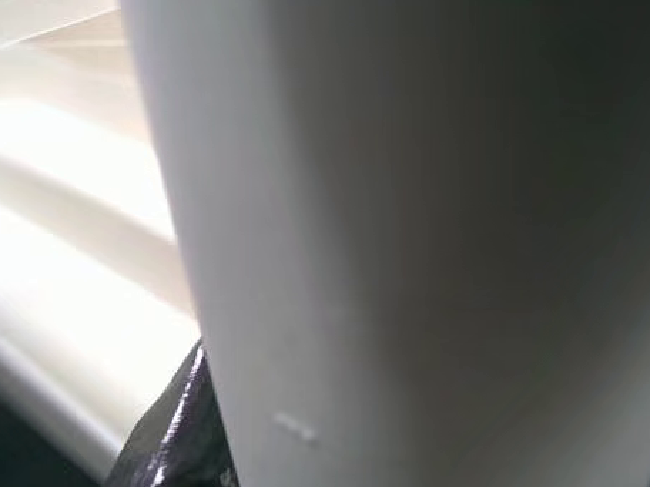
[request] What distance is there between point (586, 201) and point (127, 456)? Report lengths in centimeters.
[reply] 5.4
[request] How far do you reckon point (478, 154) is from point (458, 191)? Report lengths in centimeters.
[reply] 0.3
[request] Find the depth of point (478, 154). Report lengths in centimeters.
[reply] 4.4
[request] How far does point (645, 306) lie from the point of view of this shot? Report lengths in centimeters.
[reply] 6.0
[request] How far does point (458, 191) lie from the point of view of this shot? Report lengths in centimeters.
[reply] 4.5
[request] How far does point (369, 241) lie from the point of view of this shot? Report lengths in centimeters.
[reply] 4.8
